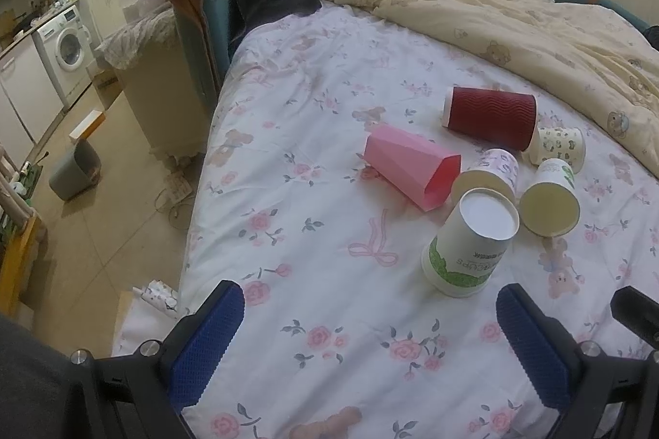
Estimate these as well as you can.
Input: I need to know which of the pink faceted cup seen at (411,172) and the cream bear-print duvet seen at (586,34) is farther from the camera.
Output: cream bear-print duvet
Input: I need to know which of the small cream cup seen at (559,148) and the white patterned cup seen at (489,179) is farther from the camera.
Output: small cream cup
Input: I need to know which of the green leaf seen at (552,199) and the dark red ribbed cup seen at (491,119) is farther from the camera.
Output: dark red ribbed cup
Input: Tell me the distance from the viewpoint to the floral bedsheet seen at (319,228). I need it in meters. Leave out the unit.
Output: 0.284
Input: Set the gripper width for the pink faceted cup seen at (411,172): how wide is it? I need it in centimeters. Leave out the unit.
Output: 5.9
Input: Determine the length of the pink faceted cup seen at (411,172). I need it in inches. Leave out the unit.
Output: 4.1
